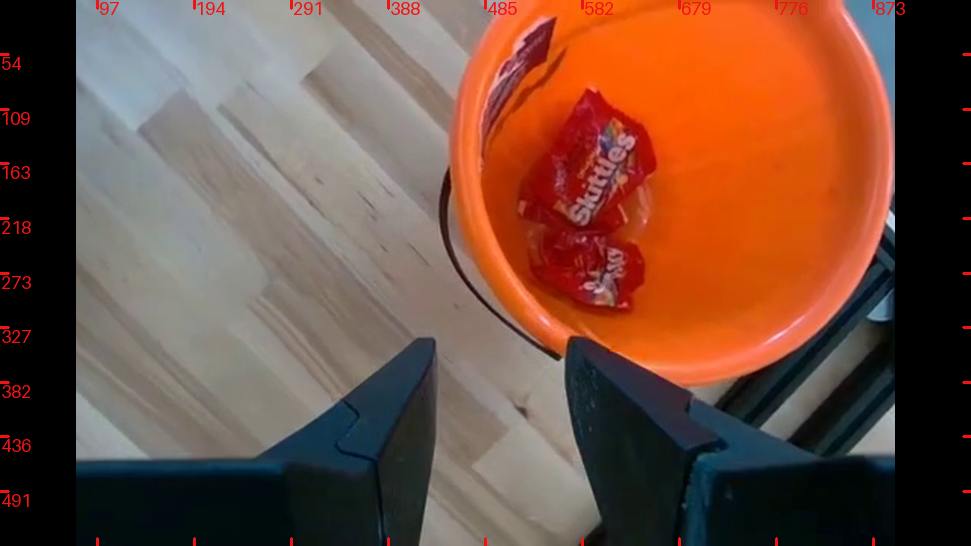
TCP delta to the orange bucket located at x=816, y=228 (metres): 0.137 to the right, then 0.002 up, then 0.101 forward
